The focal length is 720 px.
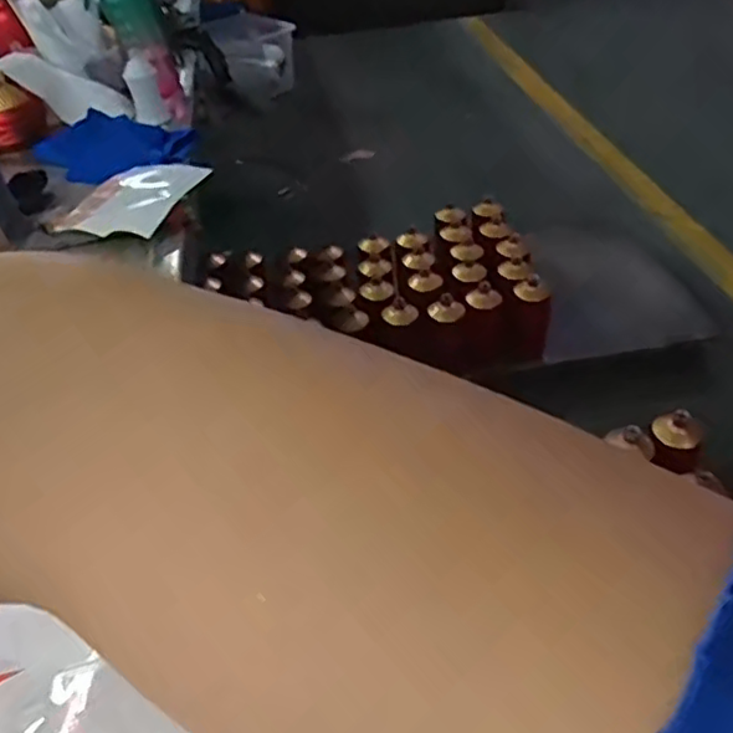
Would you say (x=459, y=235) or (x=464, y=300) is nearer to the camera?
(x=464, y=300)

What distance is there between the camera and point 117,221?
931 mm

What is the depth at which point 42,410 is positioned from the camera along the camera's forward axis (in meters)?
0.131

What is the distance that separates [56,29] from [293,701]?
1.382 meters

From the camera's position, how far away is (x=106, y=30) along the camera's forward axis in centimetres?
135.2

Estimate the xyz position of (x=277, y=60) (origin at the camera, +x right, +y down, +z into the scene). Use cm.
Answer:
(-29.5, -101.8, 239.9)

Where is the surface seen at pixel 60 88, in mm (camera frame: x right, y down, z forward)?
(-555, -503, 1308)

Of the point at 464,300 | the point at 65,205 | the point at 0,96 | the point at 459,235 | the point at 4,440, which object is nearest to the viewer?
the point at 4,440

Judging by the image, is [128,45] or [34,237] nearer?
[34,237]

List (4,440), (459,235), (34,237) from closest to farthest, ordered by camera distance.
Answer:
(4,440) → (34,237) → (459,235)

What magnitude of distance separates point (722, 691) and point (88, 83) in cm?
144.7

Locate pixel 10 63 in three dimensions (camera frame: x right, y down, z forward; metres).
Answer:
(-0.640, -0.544, 1.297)

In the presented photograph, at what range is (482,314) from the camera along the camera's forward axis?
158.0 centimetres

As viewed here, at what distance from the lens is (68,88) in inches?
51.39

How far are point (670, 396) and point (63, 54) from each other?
142.5 cm

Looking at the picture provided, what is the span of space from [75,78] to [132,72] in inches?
6.18

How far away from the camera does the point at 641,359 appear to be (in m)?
1.634

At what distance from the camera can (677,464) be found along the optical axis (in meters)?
1.201

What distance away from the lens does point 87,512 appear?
0.414 ft

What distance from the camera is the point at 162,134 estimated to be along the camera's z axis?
1.157 metres

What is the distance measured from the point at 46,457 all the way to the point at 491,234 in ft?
5.806

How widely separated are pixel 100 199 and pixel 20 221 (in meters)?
0.107

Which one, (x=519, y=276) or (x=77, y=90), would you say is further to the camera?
(x=519, y=276)
